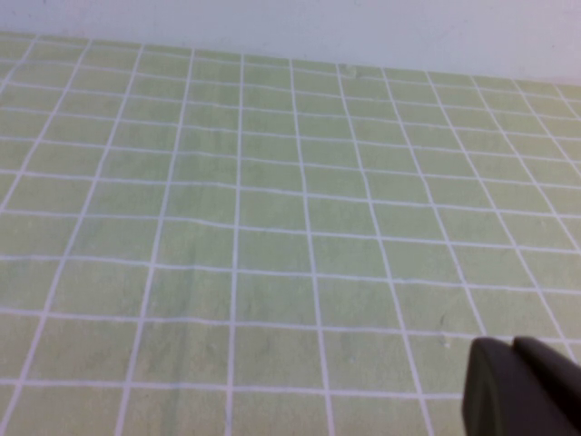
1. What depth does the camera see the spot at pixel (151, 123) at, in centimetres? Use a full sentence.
The spot at pixel (151, 123) has a depth from the camera of 43.8 cm.
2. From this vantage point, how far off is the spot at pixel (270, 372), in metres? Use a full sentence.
The spot at pixel (270, 372) lies at roughly 0.278 m from the camera.
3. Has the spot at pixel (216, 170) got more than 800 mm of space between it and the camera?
No.
